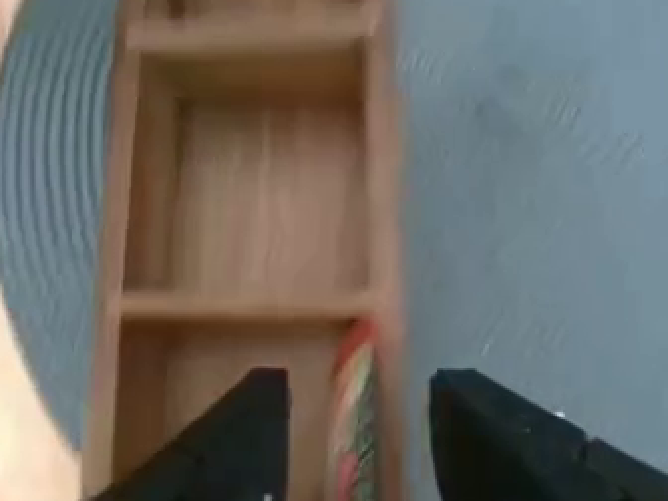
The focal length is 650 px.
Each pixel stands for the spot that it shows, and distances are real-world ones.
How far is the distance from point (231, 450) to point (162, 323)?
0.104m

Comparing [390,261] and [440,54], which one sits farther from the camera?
[440,54]

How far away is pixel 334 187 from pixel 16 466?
0.138 m

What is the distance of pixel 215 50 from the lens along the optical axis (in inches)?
7.29

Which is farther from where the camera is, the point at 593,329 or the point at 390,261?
the point at 593,329

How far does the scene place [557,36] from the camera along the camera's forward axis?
228mm

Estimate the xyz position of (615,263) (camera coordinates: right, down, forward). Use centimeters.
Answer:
(8.7, 0.4, 20.6)

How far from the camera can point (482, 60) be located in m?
0.228

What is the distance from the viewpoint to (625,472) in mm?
69

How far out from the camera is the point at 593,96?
0.221m

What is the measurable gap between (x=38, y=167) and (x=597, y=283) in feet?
0.638

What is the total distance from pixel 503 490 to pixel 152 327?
0.119 m

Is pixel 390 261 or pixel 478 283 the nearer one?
pixel 390 261

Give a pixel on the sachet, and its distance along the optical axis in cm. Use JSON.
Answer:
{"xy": [352, 446], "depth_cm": 14.7}

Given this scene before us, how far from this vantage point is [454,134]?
221mm

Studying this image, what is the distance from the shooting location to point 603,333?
0.658ft

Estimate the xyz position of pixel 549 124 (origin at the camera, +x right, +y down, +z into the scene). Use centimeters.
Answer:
(7.1, -4.2, 22.0)

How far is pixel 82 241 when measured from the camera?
8.66 inches
